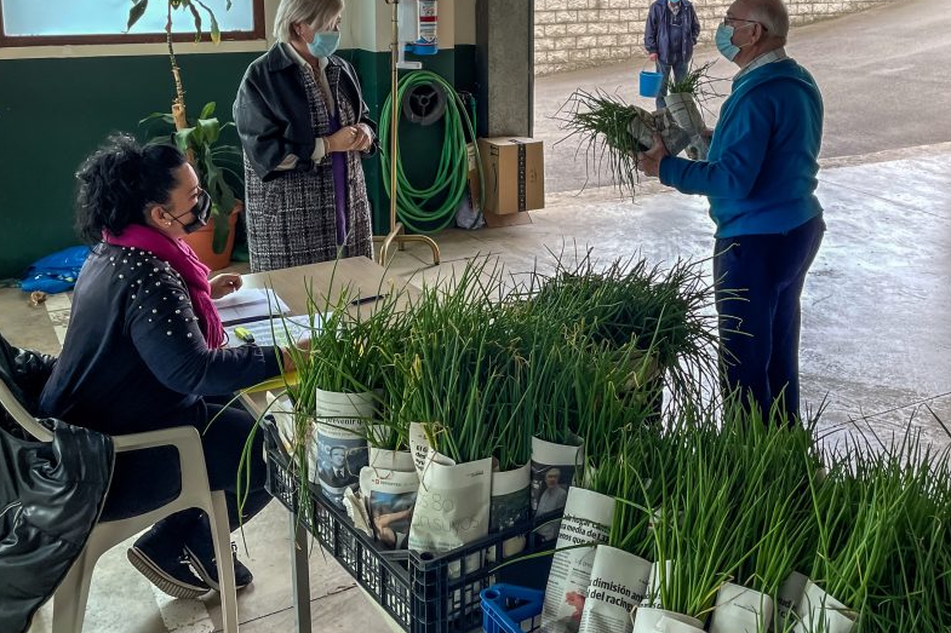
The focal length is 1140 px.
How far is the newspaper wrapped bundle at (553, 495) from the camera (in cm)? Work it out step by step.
Opposite edges: (555, 442), (553, 540)
Real size ≈ 15.0 cm
Size in the image = √((555 - 553)² + (540 - 442)²) = 98 px
Distance = focal length × real size / size in the image = 1140 × 15.0 / 98 = 174.5 cm
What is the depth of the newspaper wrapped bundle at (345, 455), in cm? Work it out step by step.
Opposite edges: (346, 392), (340, 507)
Real size ≈ 18.6 cm
Size in the image = √((346 - 340)² + (507 - 392)²) = 115 px
Distance = focal length × real size / size in the image = 1140 × 18.6 / 115 = 184.4 cm
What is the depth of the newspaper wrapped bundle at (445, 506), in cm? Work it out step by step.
Opposite edges: (437, 454), (437, 558)
Real size ≈ 15.2 cm
Size in the image = 558 - 454 = 104 px
Distance = focal length × real size / size in the image = 1140 × 15.2 / 104 = 166.6 cm
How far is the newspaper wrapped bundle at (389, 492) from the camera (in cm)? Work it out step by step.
Opposite edges: (397, 450), (383, 546)
Real size ≈ 14.7 cm
Size in the image = √((397 - 383)² + (546 - 450)²) = 97 px
Distance = focal length × real size / size in the image = 1140 × 14.7 / 97 = 172.8 cm
